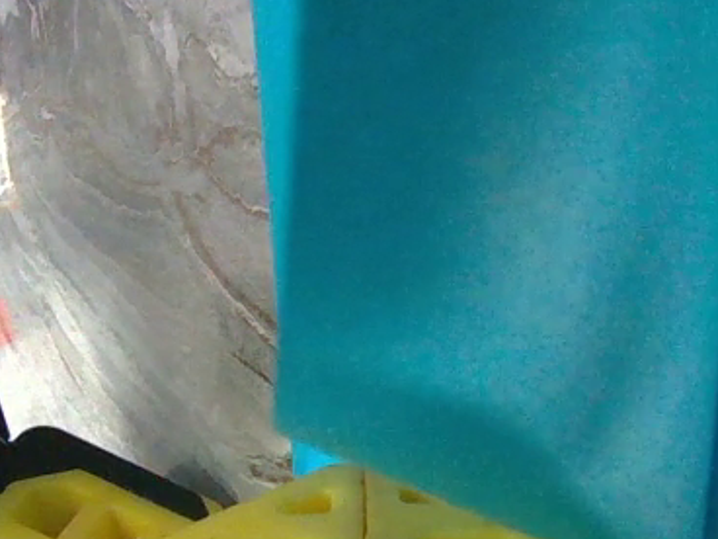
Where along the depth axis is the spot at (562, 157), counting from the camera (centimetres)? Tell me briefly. The distance from the camera to the spot at (562, 157) is 6.2 cm.
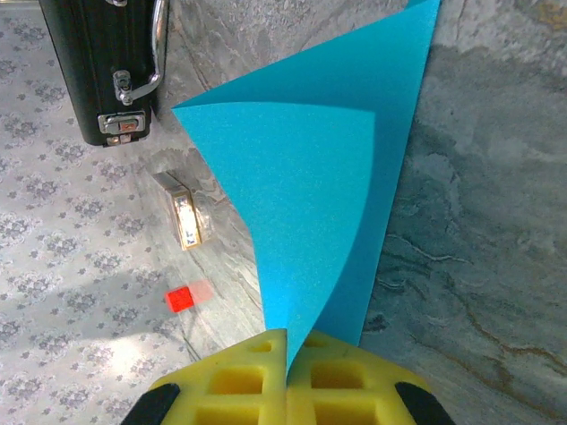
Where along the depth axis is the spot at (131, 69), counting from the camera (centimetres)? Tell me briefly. The distance from the camera to the spot at (131, 69) is 27.0 cm.
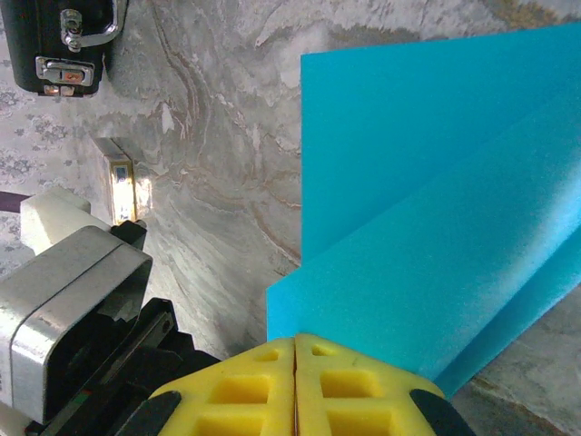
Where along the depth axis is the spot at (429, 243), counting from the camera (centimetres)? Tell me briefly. The distance from the camera to the spot at (429, 243) is 7.2 cm.
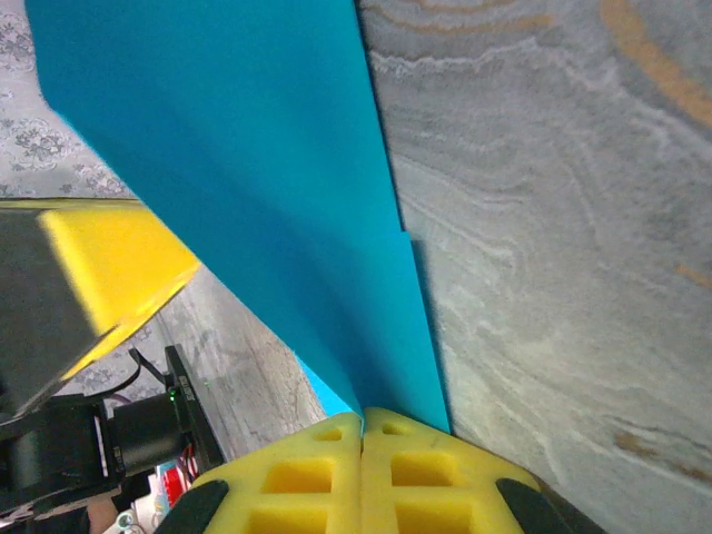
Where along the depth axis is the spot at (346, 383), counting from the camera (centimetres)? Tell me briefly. The distance from the camera to the spot at (346, 383) is 8.6 cm.
